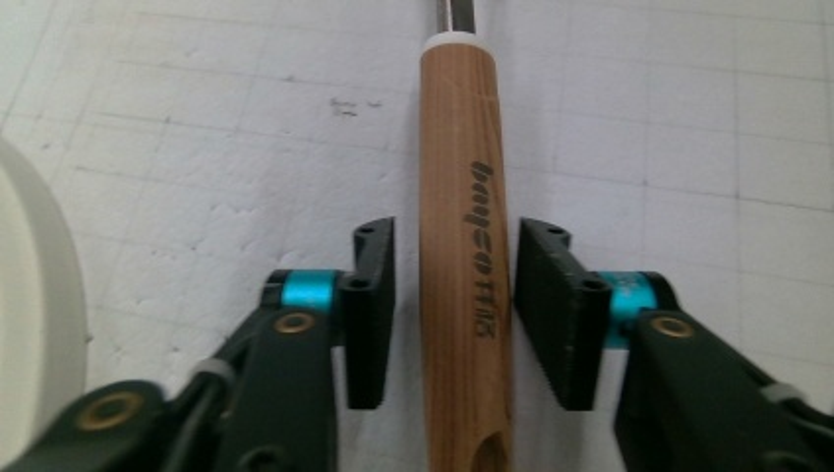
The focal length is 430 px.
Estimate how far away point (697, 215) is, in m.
0.113
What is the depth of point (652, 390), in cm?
6.1
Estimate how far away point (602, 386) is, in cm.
9.3
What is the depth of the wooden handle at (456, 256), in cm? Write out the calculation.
Physical size ≈ 1.7 cm
Edges: (421, 257), (505, 255)
Size in the image = √((505 − 421)² + (257 − 255)²) = 84 px
Depth = focal length × physical size ÷ size in the image = 430 × 1.7 ÷ 84 = 8.7 cm
